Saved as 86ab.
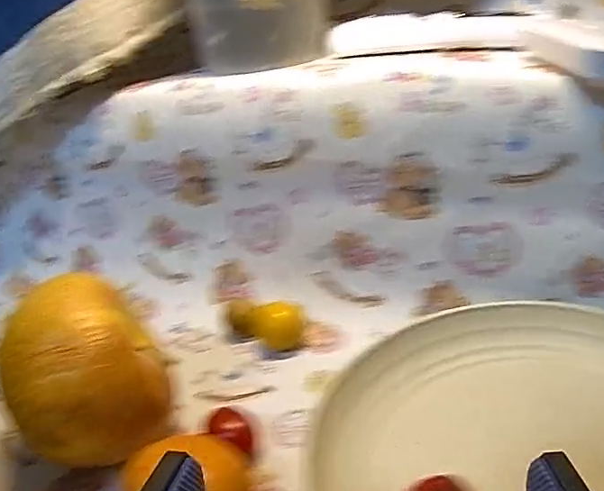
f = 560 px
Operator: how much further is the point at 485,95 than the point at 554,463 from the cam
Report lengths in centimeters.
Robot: About 15.0 cm
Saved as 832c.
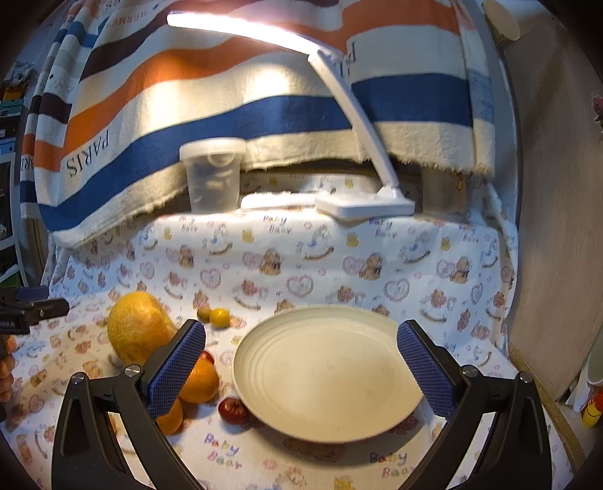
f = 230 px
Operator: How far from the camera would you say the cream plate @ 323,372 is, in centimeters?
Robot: About 21.4 cm
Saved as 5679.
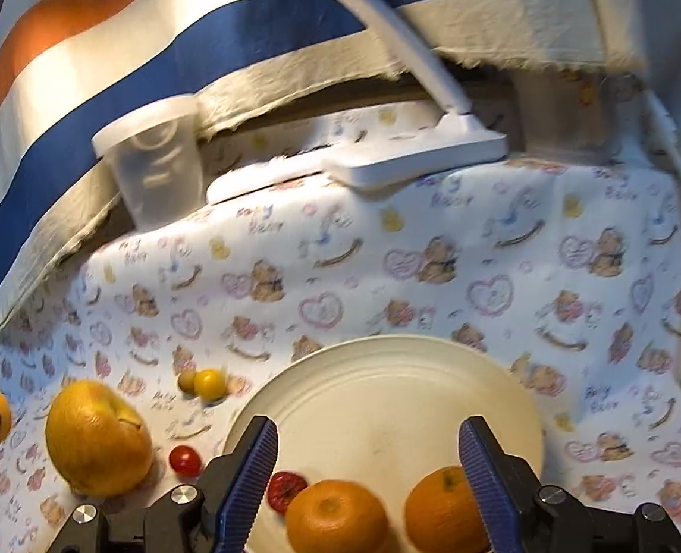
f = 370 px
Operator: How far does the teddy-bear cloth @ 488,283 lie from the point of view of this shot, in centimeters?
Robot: About 25.6 cm
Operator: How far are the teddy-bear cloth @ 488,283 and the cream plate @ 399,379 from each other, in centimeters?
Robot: About 9.8 cm
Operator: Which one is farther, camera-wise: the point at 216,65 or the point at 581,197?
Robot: The point at 216,65
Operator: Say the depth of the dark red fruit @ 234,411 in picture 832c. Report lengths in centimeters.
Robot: About 15.0 cm
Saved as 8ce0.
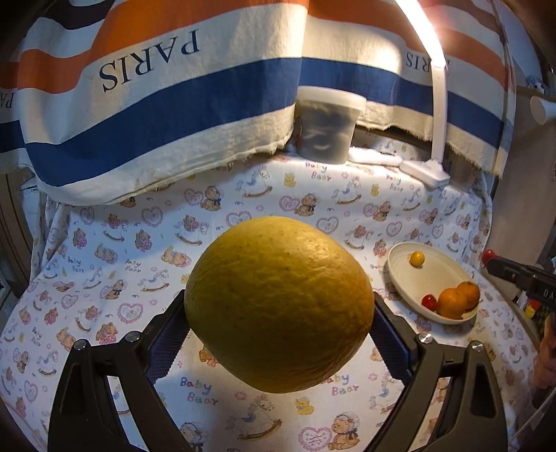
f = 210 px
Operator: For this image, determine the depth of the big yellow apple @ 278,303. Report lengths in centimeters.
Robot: About 6.1 cm
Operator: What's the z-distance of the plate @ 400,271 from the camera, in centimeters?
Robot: About 31.0 cm
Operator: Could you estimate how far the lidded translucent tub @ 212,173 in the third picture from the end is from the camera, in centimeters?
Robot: About 29.1 cm
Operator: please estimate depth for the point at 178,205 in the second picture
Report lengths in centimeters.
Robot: About 34.4 cm
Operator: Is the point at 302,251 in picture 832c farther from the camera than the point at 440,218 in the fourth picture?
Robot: Nope
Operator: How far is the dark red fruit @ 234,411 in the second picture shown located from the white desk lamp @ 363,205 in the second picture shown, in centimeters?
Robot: About 24.9 cm
